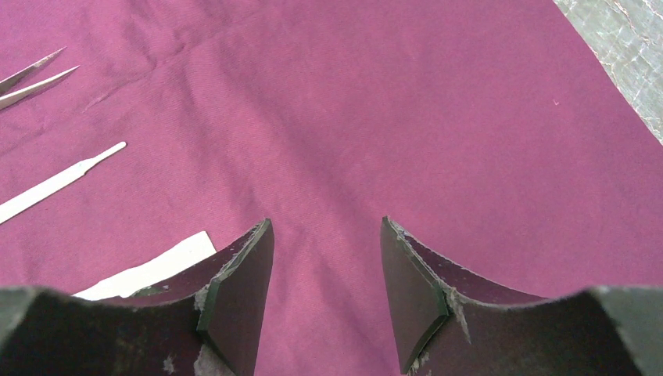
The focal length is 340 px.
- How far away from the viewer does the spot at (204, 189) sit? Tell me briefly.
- The spot at (204, 189) is at a depth of 242 mm.
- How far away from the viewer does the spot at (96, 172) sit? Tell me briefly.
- The spot at (96, 172) is at a depth of 234 mm.
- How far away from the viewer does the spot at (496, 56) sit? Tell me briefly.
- The spot at (496, 56) is at a depth of 289 mm.
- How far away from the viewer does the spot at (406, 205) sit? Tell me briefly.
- The spot at (406, 205) is at a depth of 260 mm.
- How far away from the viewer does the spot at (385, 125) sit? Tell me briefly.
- The spot at (385, 125) is at a depth of 267 mm.
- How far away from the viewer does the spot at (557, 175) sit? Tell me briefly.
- The spot at (557, 175) is at a depth of 281 mm.
